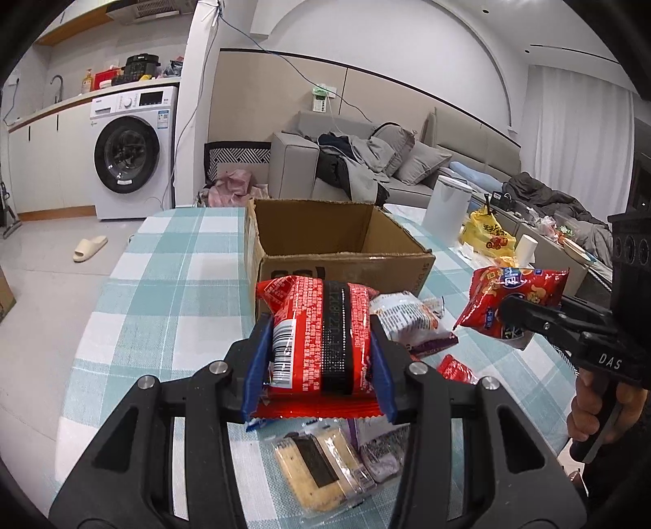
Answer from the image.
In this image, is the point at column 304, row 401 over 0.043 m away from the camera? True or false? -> true
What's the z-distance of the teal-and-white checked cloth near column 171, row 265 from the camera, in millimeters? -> 338
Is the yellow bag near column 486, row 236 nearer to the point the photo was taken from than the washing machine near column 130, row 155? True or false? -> true
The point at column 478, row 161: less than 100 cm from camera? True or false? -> false
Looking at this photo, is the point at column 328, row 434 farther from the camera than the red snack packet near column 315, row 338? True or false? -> true
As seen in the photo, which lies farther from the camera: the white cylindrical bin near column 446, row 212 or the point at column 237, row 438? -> white cylindrical bin near column 446, row 212
